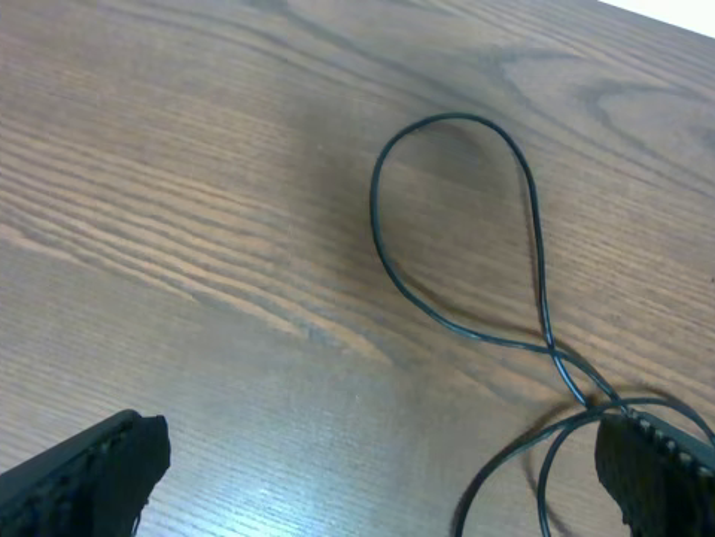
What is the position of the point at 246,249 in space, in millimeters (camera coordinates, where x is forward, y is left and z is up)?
(337, 75, 13)

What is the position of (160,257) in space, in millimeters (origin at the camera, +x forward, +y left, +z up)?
(333, 132, 8)

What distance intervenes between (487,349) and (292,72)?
25.3 centimetres

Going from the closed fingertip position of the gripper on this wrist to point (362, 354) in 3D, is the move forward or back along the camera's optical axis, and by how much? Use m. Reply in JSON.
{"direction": "forward", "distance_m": 0.225}

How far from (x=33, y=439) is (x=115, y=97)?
237 mm

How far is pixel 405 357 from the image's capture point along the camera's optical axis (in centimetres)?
32.1

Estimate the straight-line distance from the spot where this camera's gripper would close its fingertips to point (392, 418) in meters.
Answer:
0.225

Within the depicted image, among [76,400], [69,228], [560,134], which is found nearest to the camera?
[76,400]

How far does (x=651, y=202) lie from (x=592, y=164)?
0.053 meters

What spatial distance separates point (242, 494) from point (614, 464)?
0.261 metres

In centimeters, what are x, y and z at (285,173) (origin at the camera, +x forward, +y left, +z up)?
(35.2, 5.1, 6.8)

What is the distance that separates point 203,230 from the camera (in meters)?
0.339

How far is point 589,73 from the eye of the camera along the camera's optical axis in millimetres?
383

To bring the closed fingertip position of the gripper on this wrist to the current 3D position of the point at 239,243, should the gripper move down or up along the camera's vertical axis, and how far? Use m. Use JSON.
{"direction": "up", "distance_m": 0.051}

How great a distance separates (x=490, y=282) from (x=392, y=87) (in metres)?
0.169

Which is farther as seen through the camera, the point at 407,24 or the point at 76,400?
the point at 407,24

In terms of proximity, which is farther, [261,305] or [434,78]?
[434,78]

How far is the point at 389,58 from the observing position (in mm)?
380

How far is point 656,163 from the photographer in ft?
1.196

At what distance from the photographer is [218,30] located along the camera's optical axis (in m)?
0.382

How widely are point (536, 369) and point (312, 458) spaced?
159 millimetres

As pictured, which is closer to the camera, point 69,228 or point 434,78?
point 69,228

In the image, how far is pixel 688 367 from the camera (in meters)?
0.324

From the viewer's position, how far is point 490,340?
0.323m

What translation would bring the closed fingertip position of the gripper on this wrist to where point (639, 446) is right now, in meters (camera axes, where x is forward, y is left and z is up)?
(-0.016, -0.043, 0.003)

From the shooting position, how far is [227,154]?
1.164 feet

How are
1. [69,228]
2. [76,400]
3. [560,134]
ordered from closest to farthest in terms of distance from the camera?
[76,400] < [69,228] < [560,134]
